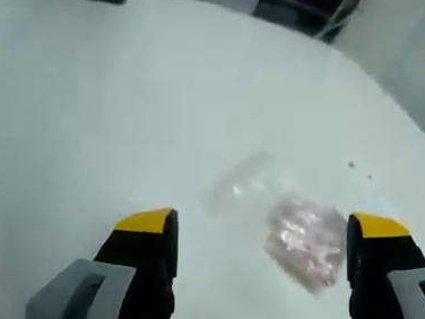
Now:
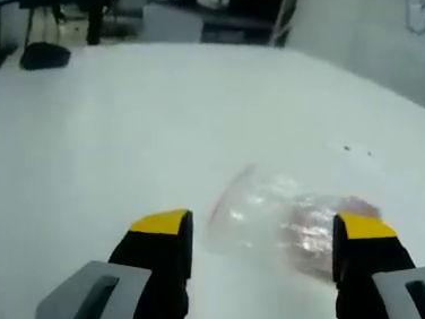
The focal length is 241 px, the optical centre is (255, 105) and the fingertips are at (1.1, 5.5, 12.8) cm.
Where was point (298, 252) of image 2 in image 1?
[276, 241]
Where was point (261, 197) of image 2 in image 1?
[262, 185]
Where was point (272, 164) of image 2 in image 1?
[283, 158]
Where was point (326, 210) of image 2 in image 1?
[309, 214]
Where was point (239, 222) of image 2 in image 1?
[238, 199]
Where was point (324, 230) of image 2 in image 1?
[303, 230]
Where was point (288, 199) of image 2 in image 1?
[285, 194]
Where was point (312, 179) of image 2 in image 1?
[314, 184]
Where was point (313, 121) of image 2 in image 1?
[333, 129]
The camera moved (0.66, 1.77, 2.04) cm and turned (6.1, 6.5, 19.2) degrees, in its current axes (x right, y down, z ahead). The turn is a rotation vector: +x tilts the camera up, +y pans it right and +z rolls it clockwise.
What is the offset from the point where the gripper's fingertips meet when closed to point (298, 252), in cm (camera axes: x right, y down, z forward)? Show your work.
Same point in image 1: (276, 241)
Lens distortion: too large to triangulate
Depth by eye ≈ 13.6 cm
Right of the camera ≈ 2.8 cm
Down from the camera ≈ 9.8 cm
From the fingertips = (right, down, depth) - fingertips = (2.8, 9.8, 13.6) - (1.1, 5.5, 12.8) = (1.7, 4.3, 0.8) cm
If I closed now, would that point be between the fingertips? no
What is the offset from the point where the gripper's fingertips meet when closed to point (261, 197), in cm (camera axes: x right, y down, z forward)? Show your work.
Same point in image 1: (262, 185)
Lens distortion: too large to triangulate
Depth by eye ≈ 17.8 cm
Right of the camera ≈ 0.4 cm
Down from the camera ≈ 7.2 cm
From the fingertips = (right, down, depth) - fingertips = (0.4, 7.2, 17.8) - (1.1, 5.5, 12.8) = (-0.7, 1.7, 5.0) cm
If I closed now, would that point be between the fingertips? no
